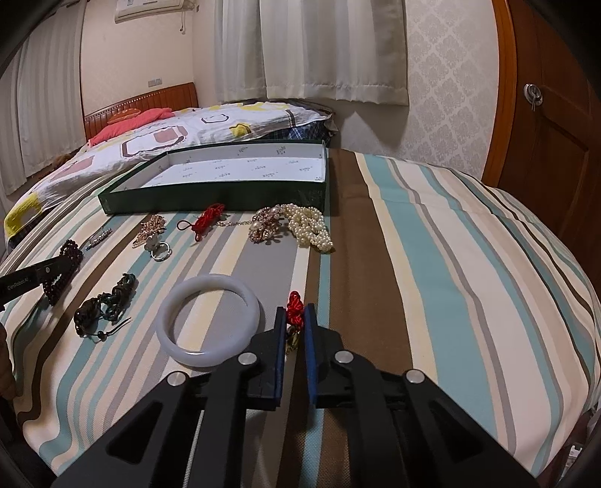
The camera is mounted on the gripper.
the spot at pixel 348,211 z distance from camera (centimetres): 24
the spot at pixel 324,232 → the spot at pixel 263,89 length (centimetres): 142
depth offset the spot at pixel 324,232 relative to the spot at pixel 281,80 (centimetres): -76
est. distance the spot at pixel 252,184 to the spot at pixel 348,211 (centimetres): 10
